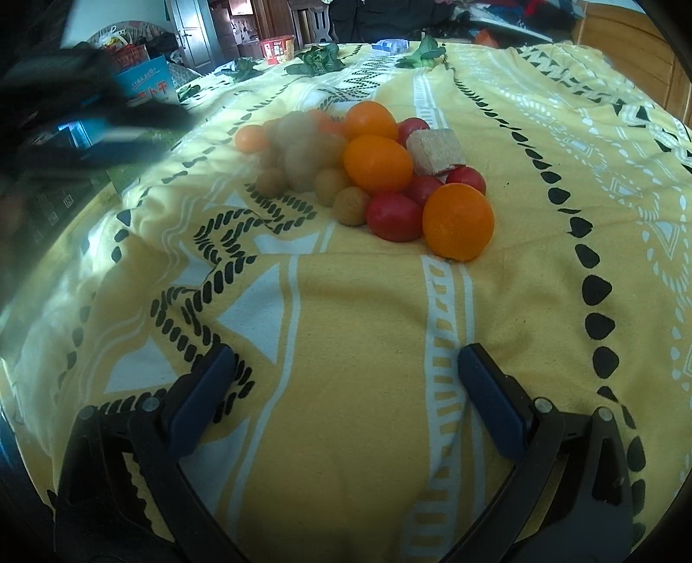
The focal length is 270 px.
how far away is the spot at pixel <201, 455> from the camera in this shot roughly 7.0cm
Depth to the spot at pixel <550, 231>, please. roughly 11.2cm
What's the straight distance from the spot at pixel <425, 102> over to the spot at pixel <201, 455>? roughly 37.6cm
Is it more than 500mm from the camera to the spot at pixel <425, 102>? no
